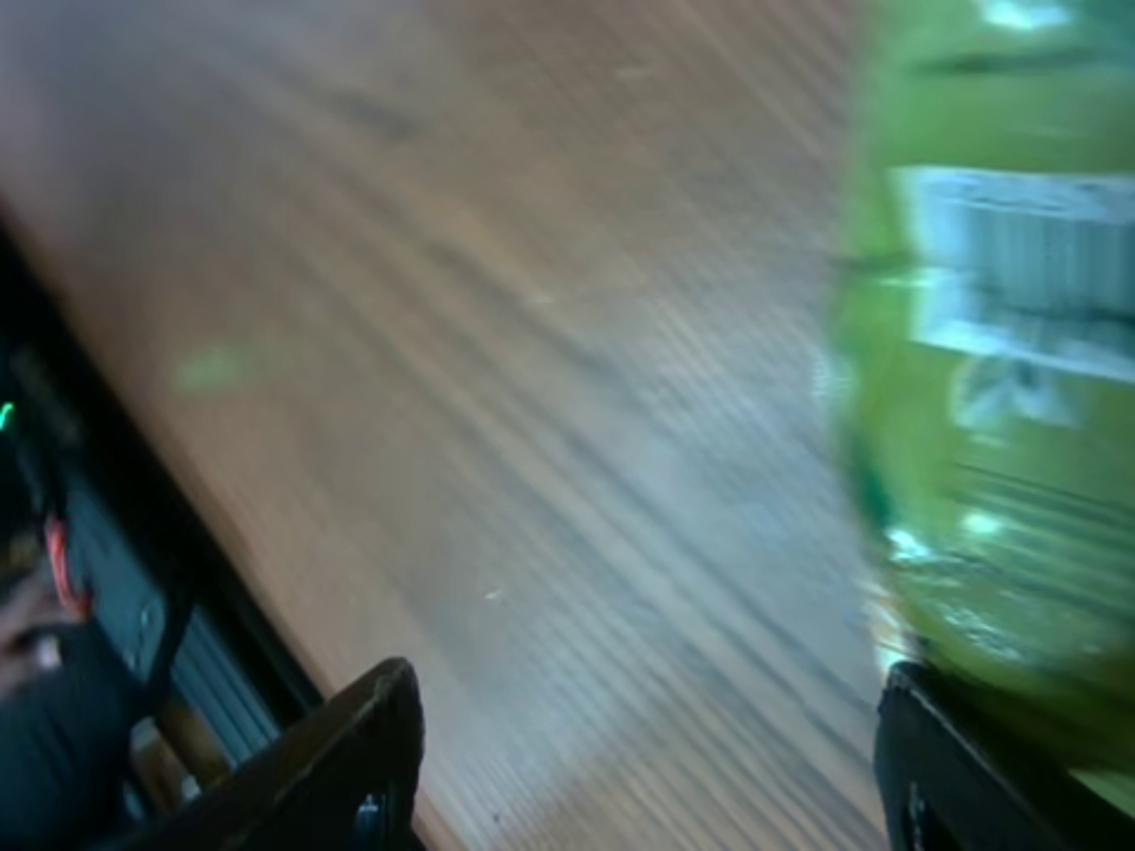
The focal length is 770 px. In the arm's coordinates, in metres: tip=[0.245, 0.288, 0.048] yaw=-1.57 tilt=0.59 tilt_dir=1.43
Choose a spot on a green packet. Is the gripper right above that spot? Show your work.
Green packet: at (1117, 388)
Spot straight below the gripper: (819, 524)
Gap right in the picture: about 0.042 m
Gap up in the picture: about 0.041 m
Picture right, in the arm's axes = (cos(yaw), sin(yaw)) = (cos(-1.57), sin(-1.57)) = (0.001, -1.000)
Picture up, in the arm's axes = (-sin(yaw), cos(yaw)) = (1.000, 0.001)
Move = gap right * picture right + gap up * picture up = 0.042 * (0.001, -1.000) + 0.041 * (1.000, 0.001) = (0.041, -0.042) m
Goal = tip + move = (0.245, 0.288) + (0.041, -0.042) = (0.286, 0.246) m
Length of the move = sqrt(0.041^2 + (-0.042)^2) = 0.059 m
Lined up (within 0.02 m)? 0.059 >= 0.02, so no
